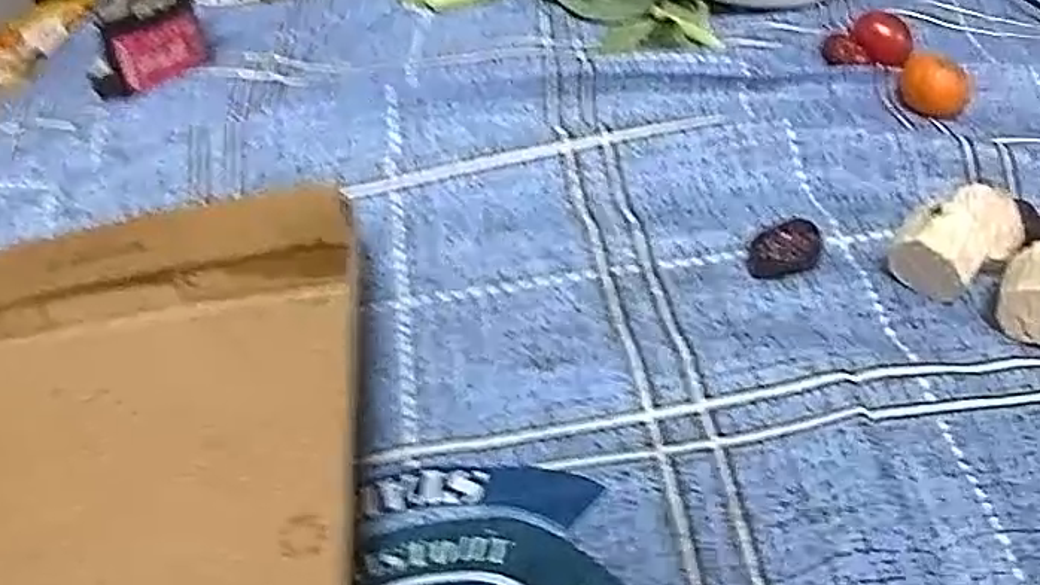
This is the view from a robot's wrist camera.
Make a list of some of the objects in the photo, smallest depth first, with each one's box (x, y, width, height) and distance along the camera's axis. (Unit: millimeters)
- beige cylindrical food piece: [887, 183, 135, 119]; 269 mm
- red tomato: [846, 10, 67, 57]; 395 mm

